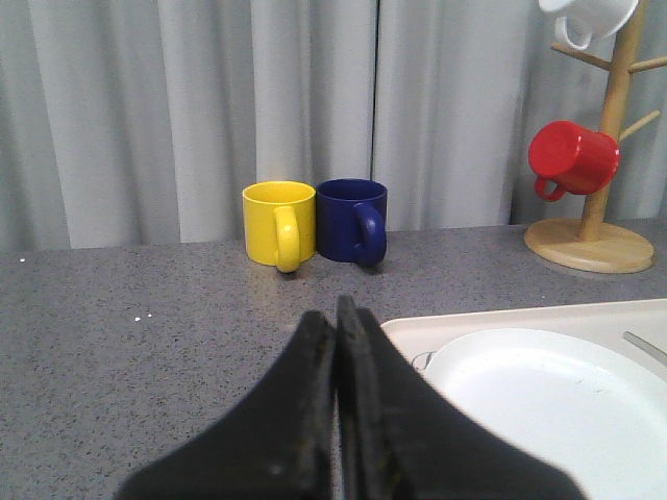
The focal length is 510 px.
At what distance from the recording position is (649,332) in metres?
0.477

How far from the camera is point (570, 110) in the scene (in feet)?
2.253

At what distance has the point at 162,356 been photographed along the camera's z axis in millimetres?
448

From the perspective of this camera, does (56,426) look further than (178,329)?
No

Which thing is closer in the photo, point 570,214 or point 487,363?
point 487,363

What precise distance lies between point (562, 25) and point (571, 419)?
0.375m

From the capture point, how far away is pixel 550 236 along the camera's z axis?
66.2 cm

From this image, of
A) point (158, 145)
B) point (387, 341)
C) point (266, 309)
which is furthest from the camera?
point (158, 145)

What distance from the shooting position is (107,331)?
1.592 feet

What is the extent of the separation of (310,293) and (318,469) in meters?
0.484

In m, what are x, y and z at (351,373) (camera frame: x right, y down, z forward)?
(0.003, 0.028, 0.097)

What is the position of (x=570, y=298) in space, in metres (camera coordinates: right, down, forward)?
(0.247, 0.075, 0.538)

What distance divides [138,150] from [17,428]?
385mm

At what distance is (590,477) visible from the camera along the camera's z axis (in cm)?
32.7

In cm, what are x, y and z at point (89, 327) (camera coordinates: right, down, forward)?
(-23.5, 9.6, 49.3)

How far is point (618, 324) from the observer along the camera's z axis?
489mm

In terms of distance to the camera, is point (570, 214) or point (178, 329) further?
point (570, 214)

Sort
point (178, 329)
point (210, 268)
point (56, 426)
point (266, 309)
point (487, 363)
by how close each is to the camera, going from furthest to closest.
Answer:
point (210, 268), point (266, 309), point (178, 329), point (487, 363), point (56, 426)

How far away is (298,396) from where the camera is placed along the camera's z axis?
79 millimetres

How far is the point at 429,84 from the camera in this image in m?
0.644

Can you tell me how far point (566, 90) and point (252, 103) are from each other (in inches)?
16.18

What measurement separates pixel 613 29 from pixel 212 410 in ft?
1.709

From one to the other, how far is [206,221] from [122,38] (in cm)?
24.4
